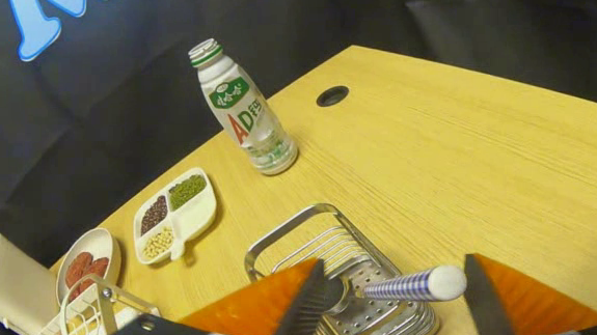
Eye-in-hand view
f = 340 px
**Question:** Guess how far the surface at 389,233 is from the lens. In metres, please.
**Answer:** 0.272 m.

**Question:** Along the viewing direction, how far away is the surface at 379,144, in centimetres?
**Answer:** Roughly 36.7 cm from the viewpoint.

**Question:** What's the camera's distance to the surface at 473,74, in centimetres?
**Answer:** Roughly 37.8 cm from the viewpoint.

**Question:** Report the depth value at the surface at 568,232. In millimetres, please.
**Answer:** Maybe 175 mm.

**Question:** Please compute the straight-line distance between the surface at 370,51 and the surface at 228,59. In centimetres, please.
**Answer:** Estimated: 33.3 cm.

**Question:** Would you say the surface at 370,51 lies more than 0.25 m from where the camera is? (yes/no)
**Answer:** yes

